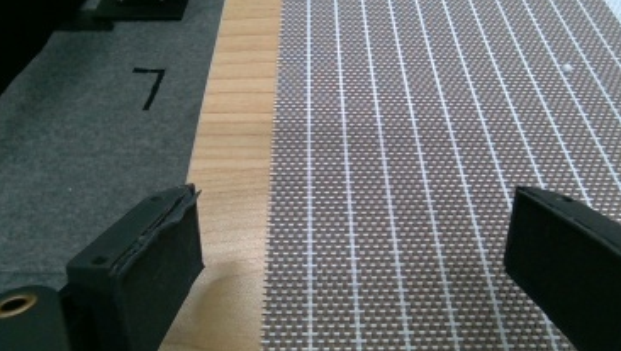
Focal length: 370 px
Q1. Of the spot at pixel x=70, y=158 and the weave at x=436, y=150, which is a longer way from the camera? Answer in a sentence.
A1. Of the spot at pixel x=70, y=158 and the weave at x=436, y=150, the one farther from the camera is the spot at pixel x=70, y=158.

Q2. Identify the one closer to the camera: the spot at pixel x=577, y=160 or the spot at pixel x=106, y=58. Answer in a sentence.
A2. Between the spot at pixel x=106, y=58 and the spot at pixel x=577, y=160, the nearer to the camera turns out to be the spot at pixel x=577, y=160.

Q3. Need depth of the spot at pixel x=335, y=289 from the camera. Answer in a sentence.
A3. In camera coordinates, the spot at pixel x=335, y=289 has a depth of 0.103 metres.

